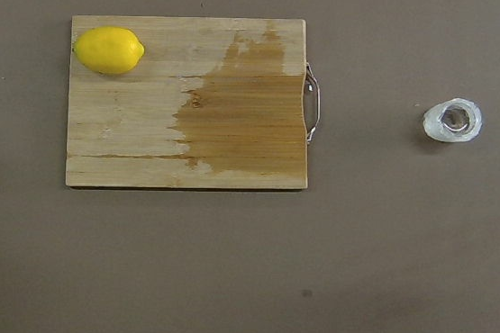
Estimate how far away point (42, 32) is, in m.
0.89
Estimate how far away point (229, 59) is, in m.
0.87
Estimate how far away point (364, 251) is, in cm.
85.8
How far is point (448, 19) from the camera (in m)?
0.90
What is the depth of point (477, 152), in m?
0.88
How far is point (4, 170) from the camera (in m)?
0.86
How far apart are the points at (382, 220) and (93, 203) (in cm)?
40.4
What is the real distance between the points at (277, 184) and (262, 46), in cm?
19.7
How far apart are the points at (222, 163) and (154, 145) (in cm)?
9.8
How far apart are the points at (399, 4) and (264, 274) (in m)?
0.44
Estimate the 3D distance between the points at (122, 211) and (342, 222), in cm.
30.7
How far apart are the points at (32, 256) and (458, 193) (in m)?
0.60
